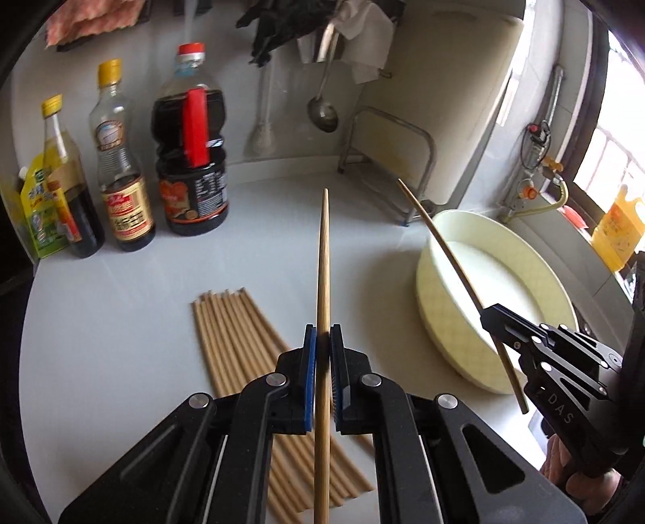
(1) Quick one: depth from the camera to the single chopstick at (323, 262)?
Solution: 0.158 m
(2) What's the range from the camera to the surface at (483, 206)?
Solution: 0.491 m
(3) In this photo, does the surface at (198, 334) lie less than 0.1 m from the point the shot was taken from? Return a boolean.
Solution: false
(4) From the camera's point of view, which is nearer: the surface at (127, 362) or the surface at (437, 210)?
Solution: the surface at (127, 362)
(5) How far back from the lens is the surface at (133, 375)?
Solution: 0.173 m
